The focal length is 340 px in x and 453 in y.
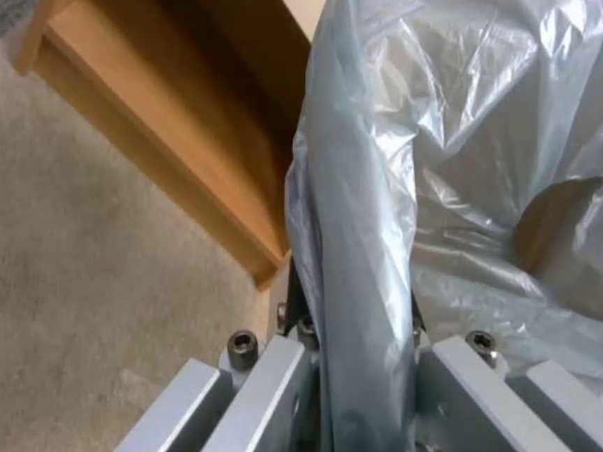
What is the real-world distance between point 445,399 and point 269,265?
494 millimetres

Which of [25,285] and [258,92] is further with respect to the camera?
[258,92]

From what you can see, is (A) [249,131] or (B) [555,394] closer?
(B) [555,394]

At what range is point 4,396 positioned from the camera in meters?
0.29

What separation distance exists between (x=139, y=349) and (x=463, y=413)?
398 millimetres

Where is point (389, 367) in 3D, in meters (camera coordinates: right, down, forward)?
(0.023, 0.027, 0.087)

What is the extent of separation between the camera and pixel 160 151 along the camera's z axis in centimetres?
44.5

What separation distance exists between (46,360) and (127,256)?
12.1 centimetres

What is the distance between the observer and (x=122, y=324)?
1.282ft

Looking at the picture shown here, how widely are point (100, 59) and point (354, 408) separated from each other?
0.44 metres

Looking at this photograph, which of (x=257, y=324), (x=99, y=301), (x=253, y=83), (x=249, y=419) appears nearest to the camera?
(x=249, y=419)

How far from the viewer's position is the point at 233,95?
1.992 feet

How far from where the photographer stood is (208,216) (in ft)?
1.70

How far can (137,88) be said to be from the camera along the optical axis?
438mm

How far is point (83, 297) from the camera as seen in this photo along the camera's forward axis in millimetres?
368

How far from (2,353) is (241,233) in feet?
0.97

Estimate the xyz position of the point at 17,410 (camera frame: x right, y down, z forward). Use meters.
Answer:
(-0.246, 0.120, 0.298)

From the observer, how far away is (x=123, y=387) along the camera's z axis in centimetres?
36.9

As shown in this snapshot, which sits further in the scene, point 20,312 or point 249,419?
point 20,312

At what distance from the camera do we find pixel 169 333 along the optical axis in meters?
0.43

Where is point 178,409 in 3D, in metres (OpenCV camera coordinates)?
(-0.027, 0.031, 0.076)

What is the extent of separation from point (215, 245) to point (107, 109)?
0.20 m

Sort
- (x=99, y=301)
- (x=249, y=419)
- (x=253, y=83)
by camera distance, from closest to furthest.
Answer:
1. (x=249, y=419)
2. (x=99, y=301)
3. (x=253, y=83)
